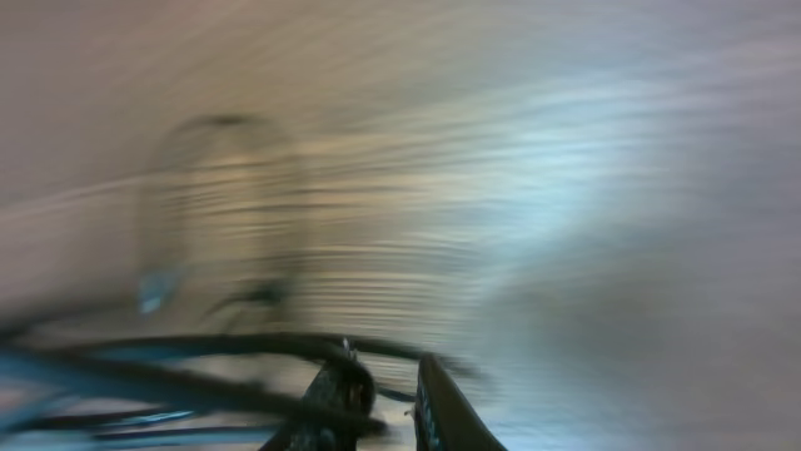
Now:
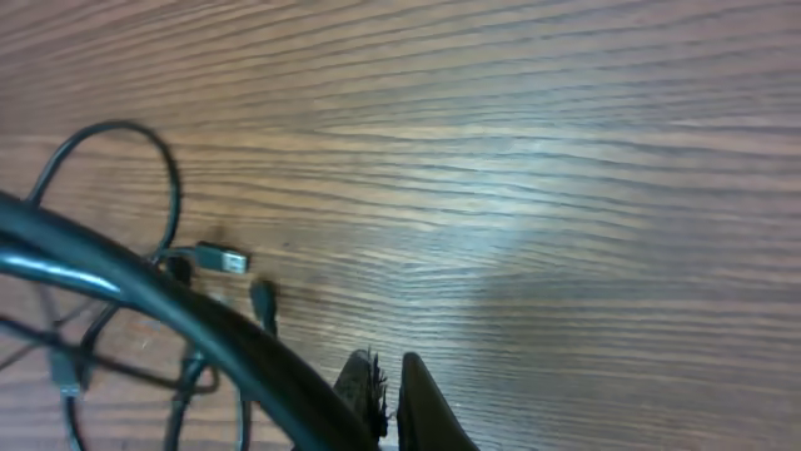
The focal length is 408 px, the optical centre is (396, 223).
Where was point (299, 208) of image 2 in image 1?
[349, 204]
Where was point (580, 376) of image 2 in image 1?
[654, 325]
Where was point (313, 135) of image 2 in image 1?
[351, 133]
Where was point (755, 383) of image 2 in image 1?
out of view
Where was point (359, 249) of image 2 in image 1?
[412, 233]
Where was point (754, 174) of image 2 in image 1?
out of view
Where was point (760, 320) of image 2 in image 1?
out of view
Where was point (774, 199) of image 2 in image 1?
out of view
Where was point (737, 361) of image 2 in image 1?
out of view
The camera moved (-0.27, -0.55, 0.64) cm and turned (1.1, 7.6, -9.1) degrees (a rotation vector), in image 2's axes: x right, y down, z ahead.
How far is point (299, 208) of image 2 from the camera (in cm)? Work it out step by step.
Same point in image 1: (349, 204)
Lens distortion: small
Corrected for the turn = (349, 204) rotated by (-1.1, -7.6, 9.1) degrees = (296, 200)
Disparity in y = 200 - 208 = -8 px, too small to triangulate
Estimated depth ≈ 23.3 cm
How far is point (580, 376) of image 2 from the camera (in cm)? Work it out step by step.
Same point in image 1: (654, 325)
Lens distortion: small
Corrected for the turn = (654, 325) rotated by (-1.1, -7.6, 9.1) degrees = (567, 359)
Disparity in y = 359 - 376 = -17 px
Pixels from centre = 359 - 223 = 136 px
Depth = (focal length * move down - pixels from centre * move ahead) / disparity = (408 * (-0.55) - 136 * 0.64) / (-17) = (-224.4 - 87.04) / (-17) = -311.44 / (-17) = 18.3 cm
